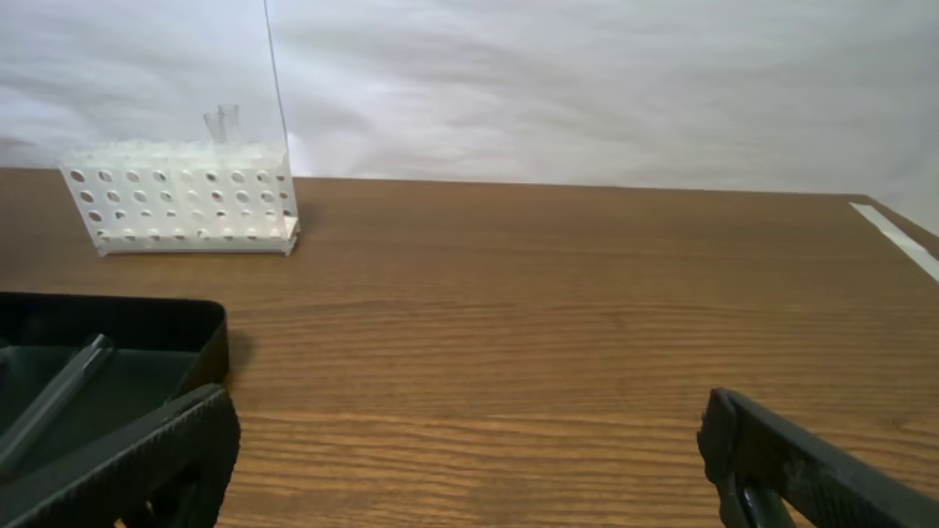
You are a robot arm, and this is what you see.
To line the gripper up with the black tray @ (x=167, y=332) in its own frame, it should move 213 mm to the left and 123 mm down.
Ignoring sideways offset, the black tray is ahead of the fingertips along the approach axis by 196 mm.
